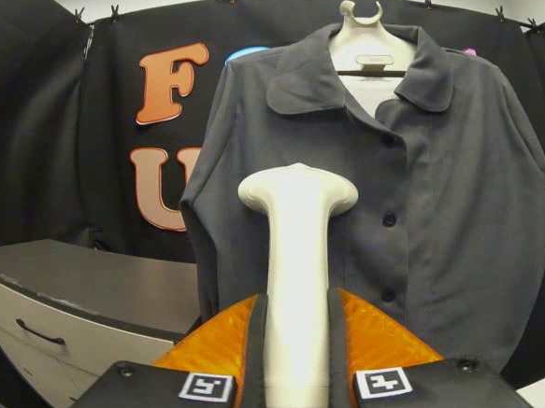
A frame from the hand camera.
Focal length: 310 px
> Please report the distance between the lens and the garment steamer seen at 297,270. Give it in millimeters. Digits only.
146
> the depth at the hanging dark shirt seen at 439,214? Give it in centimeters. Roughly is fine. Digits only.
32
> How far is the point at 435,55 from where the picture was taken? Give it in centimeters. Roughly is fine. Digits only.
32
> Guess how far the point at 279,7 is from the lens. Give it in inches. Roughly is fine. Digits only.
39
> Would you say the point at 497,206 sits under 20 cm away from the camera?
No.
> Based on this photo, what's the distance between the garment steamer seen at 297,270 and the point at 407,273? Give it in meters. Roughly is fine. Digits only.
0.22
